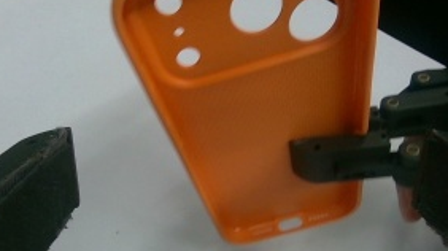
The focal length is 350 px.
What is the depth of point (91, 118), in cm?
23.9
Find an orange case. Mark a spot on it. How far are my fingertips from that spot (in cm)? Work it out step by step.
Where the fingertips would meet: at (243, 140), depth ≈ 11.4 cm
Orange case: at (272, 89), depth ≈ 12.8 cm
Ahead = object depth - fingertip depth = 12.8 - 11.4 = 1.4 cm
Right of the fingertips ≈ 1.2 cm
Down from the fingertips ≈ -1.8 cm
Distance = √(ahead² + right² + down²) = √(1.4² + 1.2² + (-1.8)²) = 2.6 cm
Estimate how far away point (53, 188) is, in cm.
7.5
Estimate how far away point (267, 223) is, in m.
0.183
